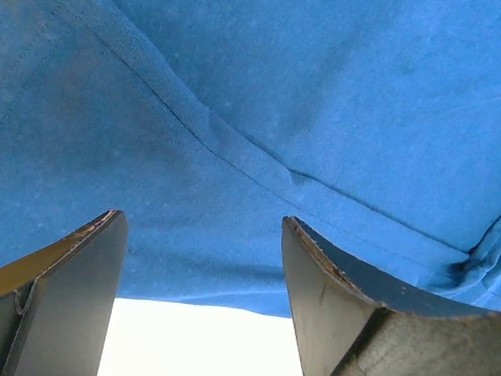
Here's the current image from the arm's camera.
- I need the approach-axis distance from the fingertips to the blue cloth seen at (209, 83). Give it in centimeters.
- 5.5 centimetres
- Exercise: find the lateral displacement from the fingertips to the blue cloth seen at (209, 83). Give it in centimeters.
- Right 0.2 centimetres
